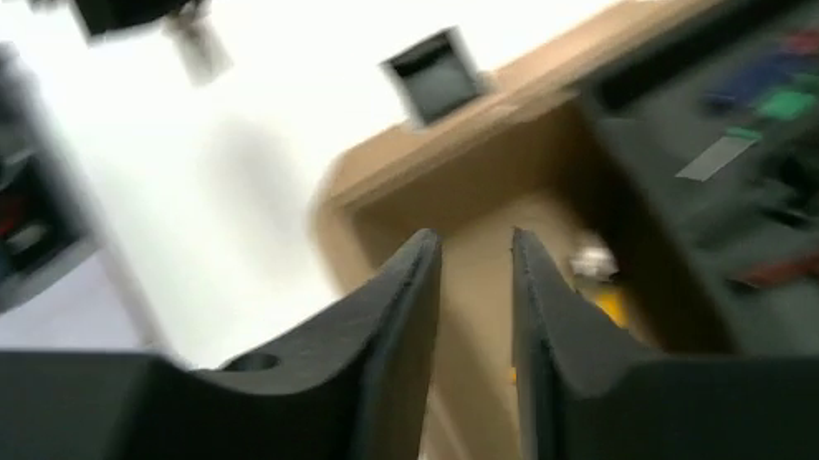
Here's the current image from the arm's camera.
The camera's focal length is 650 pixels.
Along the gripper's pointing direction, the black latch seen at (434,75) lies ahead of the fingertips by 8.3 inches.
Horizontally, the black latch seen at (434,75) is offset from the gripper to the left.
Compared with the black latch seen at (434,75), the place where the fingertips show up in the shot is lower.
